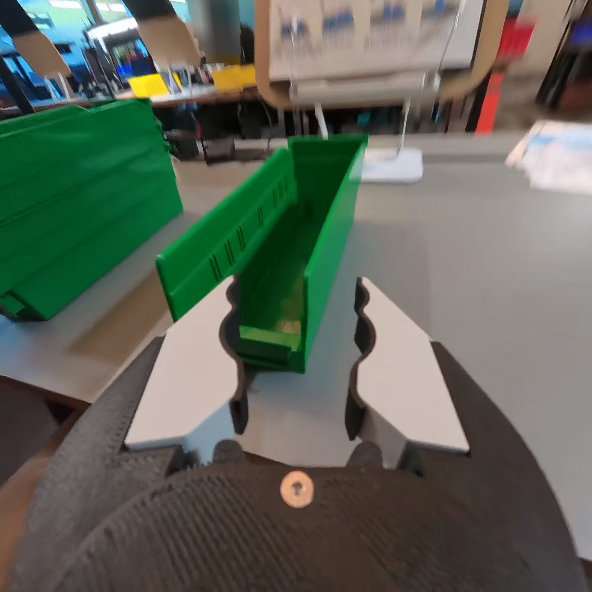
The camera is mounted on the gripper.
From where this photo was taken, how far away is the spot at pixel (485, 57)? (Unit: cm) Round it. About 36 cm.
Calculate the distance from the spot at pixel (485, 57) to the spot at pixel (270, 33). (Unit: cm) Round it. About 30 cm.
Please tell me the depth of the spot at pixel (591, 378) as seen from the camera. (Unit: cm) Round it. About 19 cm.
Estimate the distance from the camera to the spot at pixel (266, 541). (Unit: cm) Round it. About 4 cm.
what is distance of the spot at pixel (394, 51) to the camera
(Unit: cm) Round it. About 38 cm.
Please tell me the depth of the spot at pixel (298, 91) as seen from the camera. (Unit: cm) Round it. About 42 cm.
